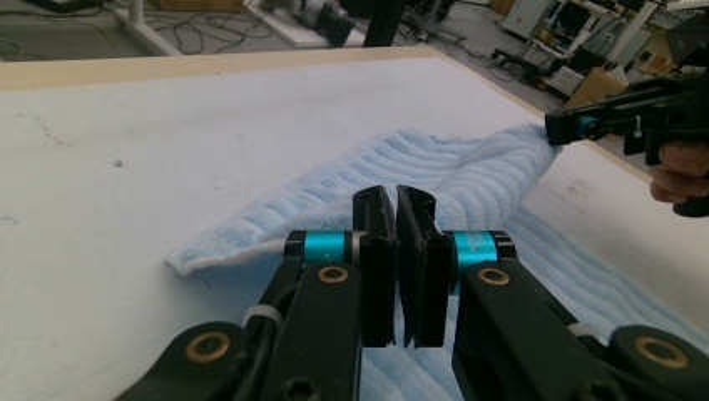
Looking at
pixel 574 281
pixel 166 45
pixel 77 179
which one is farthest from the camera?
pixel 166 45

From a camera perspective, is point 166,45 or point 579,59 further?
point 579,59

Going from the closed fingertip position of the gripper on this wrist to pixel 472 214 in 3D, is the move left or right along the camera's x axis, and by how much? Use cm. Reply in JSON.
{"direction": "right", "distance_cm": 5.5}

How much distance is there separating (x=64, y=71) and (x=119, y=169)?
12.3cm

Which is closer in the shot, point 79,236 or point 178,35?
point 79,236

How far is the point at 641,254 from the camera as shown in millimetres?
328

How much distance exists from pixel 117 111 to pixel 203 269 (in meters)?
0.151

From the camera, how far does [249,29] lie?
6.983 ft

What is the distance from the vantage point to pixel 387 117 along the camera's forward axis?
1.227ft

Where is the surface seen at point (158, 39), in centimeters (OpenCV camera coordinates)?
(-88.2, -72.5, 161.6)

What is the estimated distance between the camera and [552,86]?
310.0 centimetres

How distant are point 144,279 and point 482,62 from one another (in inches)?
135.68

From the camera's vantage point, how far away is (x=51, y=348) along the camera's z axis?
0.138 meters

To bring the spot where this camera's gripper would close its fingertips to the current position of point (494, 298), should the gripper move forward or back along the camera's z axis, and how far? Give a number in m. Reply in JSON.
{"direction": "back", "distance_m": 0.050}

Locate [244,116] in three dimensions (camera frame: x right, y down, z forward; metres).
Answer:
(-0.090, -0.069, 0.296)

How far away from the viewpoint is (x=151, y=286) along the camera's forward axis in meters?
0.168

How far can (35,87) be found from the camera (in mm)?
245

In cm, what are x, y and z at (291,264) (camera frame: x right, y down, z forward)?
(-1.4, 1.4, 7.9)

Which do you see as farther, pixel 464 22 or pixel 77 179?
pixel 464 22

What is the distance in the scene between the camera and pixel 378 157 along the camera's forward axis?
0.292 meters

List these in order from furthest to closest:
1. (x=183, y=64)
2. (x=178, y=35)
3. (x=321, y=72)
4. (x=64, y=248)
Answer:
(x=178, y=35)
(x=321, y=72)
(x=183, y=64)
(x=64, y=248)

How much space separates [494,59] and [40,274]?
12.106ft

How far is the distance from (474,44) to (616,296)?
3.708m

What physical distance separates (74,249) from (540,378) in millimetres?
198

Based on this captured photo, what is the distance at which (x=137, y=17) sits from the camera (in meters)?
1.615

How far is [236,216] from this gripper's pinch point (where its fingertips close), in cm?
12.4

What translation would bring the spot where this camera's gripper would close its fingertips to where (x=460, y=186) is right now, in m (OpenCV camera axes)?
(0.053, -0.016, 0.100)
